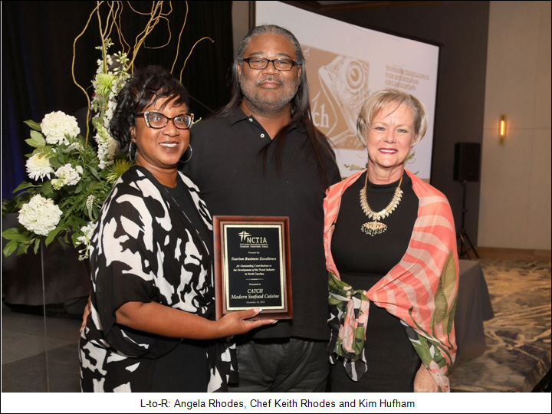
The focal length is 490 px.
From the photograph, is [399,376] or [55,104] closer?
[399,376]

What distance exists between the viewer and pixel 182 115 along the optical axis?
1620 millimetres

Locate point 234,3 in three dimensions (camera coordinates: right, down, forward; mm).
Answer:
(-569, -2822, 6848)

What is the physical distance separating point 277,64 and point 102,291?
1.12 meters

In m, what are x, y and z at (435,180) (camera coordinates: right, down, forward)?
(3.18, -0.53, 9.86)

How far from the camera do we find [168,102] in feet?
5.21

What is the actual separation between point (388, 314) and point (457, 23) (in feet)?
30.0

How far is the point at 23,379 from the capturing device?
9.08 ft

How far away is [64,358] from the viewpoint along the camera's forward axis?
8.91ft

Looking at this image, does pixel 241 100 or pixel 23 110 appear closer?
pixel 241 100

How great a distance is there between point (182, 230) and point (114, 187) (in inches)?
9.9

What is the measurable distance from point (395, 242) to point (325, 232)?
272 millimetres

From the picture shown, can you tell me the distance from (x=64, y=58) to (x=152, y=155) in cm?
303

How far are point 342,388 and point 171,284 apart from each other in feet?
2.74

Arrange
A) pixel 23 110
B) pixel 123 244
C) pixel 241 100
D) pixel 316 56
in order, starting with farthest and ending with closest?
pixel 316 56
pixel 23 110
pixel 241 100
pixel 123 244

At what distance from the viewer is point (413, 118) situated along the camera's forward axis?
1.80 m

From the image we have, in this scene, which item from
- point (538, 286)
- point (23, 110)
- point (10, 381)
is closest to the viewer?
point (10, 381)

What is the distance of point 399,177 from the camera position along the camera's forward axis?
6.23 feet

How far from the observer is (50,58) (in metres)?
4.08

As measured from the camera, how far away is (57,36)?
404 cm

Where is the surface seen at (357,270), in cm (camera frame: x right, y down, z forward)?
(31, 24, 185)

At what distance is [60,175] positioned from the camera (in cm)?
181
